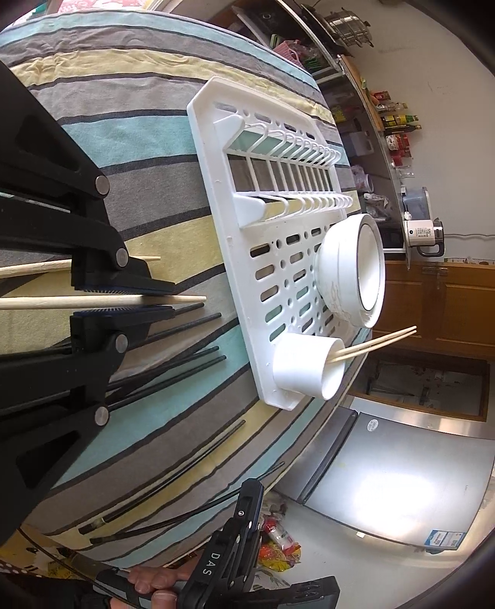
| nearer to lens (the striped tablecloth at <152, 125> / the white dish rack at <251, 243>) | striped tablecloth |
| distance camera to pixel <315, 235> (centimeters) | 30.5 |
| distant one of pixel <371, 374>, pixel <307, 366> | pixel <371, 374> |
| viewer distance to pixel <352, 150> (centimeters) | 106.7 |
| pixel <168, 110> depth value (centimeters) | 15.3 |
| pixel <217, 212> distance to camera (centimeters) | 18.6 |
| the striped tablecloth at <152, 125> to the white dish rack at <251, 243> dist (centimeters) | 14.3 |
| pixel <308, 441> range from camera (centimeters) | 36.7 |
